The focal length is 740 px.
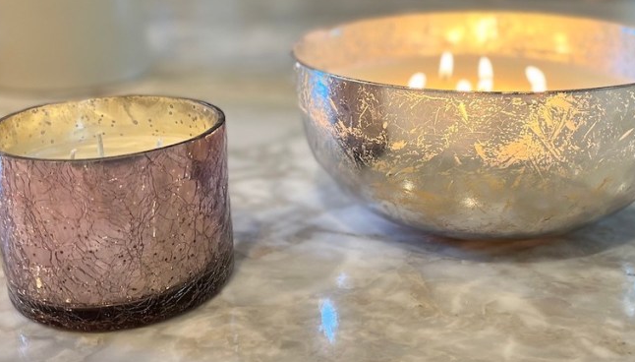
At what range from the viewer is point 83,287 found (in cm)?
31

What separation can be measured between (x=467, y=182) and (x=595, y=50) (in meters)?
0.19

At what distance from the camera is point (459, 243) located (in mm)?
382

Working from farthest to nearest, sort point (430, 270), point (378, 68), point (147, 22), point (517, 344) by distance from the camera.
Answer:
point (147, 22) > point (378, 68) > point (430, 270) > point (517, 344)

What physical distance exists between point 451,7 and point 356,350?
84 centimetres

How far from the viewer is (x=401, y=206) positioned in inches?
13.7

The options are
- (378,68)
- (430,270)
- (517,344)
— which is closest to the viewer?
(517,344)

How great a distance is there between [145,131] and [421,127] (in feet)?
0.48

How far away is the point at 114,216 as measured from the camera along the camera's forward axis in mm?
298

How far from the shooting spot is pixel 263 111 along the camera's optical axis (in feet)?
2.04

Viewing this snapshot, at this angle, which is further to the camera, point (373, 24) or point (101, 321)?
point (373, 24)

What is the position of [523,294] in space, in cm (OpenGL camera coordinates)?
(9, -5, -34)

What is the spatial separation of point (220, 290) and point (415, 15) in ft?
0.79

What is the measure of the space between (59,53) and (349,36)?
300 millimetres

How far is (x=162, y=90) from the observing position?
674 mm

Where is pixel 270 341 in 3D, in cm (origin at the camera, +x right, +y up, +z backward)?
(-2, -7, -31)

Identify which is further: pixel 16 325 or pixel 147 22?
pixel 147 22

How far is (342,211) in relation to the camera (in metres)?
0.43

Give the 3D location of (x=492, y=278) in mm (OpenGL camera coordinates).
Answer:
(83, -46, -350)

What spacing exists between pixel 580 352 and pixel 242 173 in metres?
0.26

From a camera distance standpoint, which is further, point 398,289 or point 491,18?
point 491,18

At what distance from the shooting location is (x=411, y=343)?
307mm

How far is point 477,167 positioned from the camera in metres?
0.32
